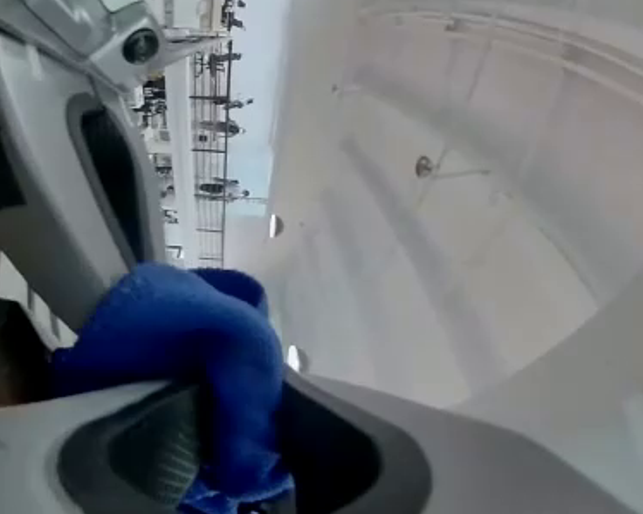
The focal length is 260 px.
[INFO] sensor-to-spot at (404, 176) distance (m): 3.24
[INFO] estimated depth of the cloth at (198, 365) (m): 0.08
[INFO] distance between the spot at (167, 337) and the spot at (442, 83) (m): 3.43
